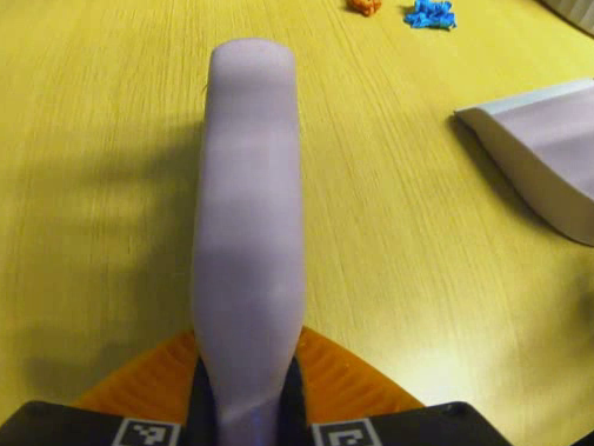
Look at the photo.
Prompt: Which is the far one, pixel column 329, row 424 or pixel column 19, row 82? Tell me briefly.
Response: That's pixel column 19, row 82.

Prompt: How much distance separates the camera from pixel column 259, row 165? Tell me briefly.
Response: It's 0.119m away.

Prompt: Pixel column 442, row 337 is how far from the camera? Tell me briefly.
Response: Somewhere near 0.183m.

Prompt: Can you tell how far pixel column 505, row 251 is from the camera? Tell me briefly.
Response: The depth is 0.205m.

